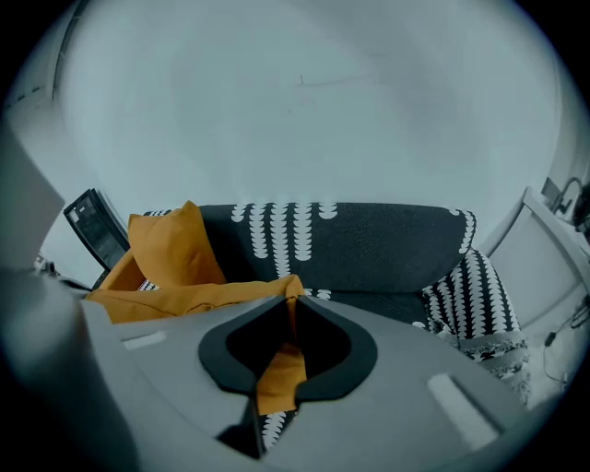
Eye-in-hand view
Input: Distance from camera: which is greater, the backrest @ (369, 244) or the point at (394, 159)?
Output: backrest @ (369, 244)
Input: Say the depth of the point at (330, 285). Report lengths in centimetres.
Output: 42.1
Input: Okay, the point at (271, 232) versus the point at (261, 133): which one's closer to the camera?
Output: point at (261, 133)
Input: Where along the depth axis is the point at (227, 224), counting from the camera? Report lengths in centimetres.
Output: 41.1
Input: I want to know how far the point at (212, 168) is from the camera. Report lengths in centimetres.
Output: 35.8
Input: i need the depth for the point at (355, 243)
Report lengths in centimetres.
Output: 34.3
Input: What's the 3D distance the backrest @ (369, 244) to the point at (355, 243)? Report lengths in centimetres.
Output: 3.7
